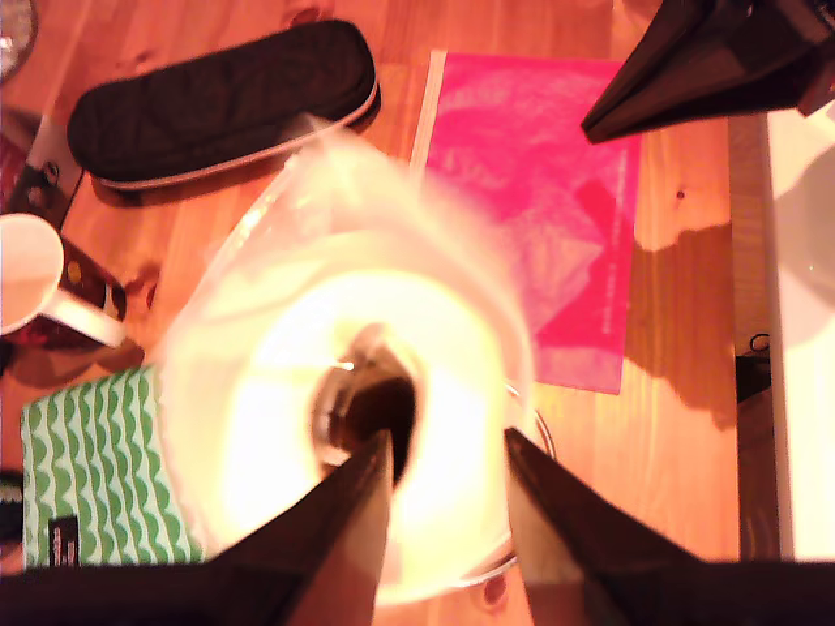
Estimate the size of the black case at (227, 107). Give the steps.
True span ≈ 23.1 cm
Opposite edges: (73, 154), (373, 64)
Span in pixels = √((373 - 73)² + (154 - 64)²) = 313 px
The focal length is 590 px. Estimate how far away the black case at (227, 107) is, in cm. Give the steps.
Distance from the camera = focal length · true span / span in pixels = 590 · 23.1 / 313 = 43.5 cm
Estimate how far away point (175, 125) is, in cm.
43.7
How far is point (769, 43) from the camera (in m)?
0.20
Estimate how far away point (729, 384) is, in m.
0.38
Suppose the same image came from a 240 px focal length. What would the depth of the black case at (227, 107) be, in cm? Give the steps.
Distance from the camera = focal length · true span / span in pixels = 240 · 23.1 / 313 = 17.7 cm
